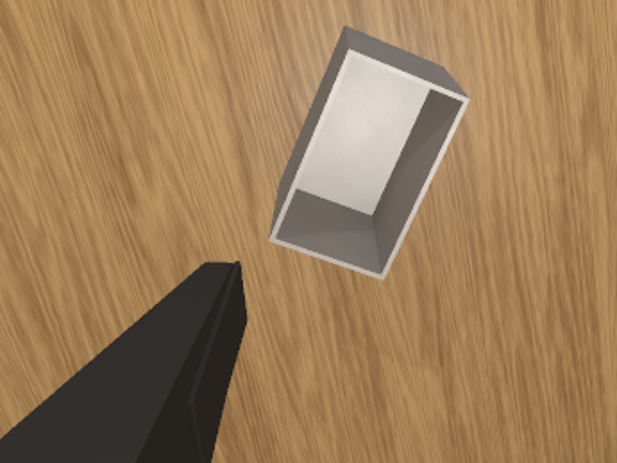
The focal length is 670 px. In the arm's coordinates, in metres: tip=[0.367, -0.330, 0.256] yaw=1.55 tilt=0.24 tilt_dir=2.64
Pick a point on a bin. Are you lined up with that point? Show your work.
Bin: pixel (365, 154)
Going straight down, the gripper lands at: (384, 41)
Offset right in the image ≈ -0.010 m
Offset up in the image ≈ -0.064 m
Image right, in the arm's axes = (cos(yaw), sin(yaw)) = (cos(1.55), sin(1.55)) = (0.021, 1.000)
Image up, in the arm's axes = (-sin(yaw), cos(yaw)) = (-1.000, 0.021)
Move = offset right × image right + offset up × image up = -0.010 × (0.021, 1.000) + (-0.064) × (-1.000, 0.021) = (0.064, -0.011) m
Goal = tip + move = (0.367, -0.330) + (0.064, -0.011) = (0.431, -0.341) m
Length of the move = √(0.064² + (-0.011)²) = 0.065 m
Lined up (within 0.02 m)? 0.065 ≥ 0.02, so no
